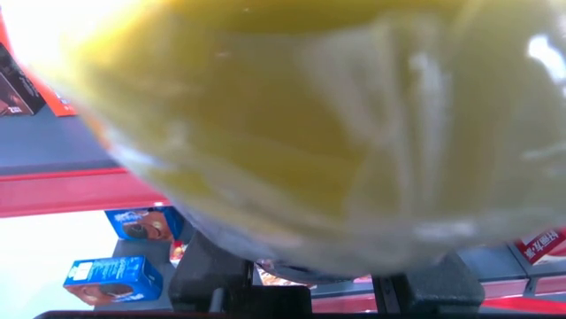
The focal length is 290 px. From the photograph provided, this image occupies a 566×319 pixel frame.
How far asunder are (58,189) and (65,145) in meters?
0.043

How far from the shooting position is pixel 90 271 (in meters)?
0.489

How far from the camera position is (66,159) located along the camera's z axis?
0.278 meters

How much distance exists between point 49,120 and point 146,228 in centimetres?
33.1

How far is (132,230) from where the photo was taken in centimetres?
59.3

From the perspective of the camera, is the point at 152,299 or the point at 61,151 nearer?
the point at 61,151

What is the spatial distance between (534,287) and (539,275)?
0.103 feet

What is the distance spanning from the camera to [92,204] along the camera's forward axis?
0.945 feet

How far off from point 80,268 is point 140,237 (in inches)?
4.83

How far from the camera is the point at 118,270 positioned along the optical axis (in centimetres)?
48.6

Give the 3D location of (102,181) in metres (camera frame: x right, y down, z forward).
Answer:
(-0.176, 0.017, 0.281)

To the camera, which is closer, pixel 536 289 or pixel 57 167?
pixel 57 167

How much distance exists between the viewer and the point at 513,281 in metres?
0.550

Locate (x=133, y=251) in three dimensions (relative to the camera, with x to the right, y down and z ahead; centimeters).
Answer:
(-30.5, 18.0, 59.1)

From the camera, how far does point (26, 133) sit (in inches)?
11.67

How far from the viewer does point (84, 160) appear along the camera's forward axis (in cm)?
27.6

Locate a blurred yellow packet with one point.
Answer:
(309,133)
